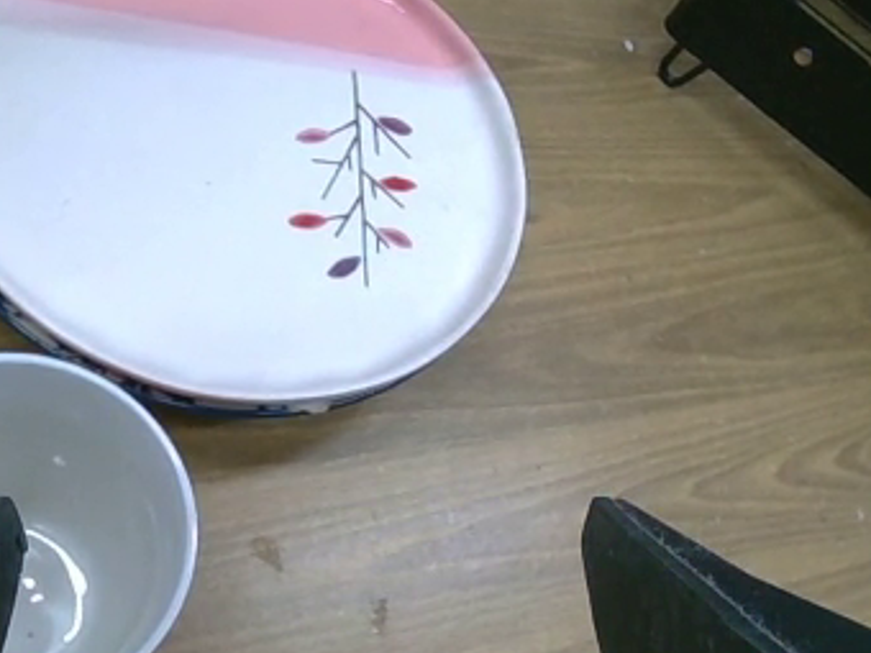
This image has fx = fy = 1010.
How far do I shift left or right to line up with the orange mug in millimeters? Reply in plain English.
=> The left/right displacement of the orange mug relative to the tool tip is 71 mm to the left.
Current distance from fingertips to the plate @ [213, 154] in millimeters? Reply in plain English.
=> Distance from the claw tips to the plate @ [213, 154] is estimated at 218 mm.
How much reach is still needed along the approach axis to get level with the orange mug in millimeters? Reply in plain English.
=> Measured along the approach axis, the fingertips are short of the orange mug by 72 mm.
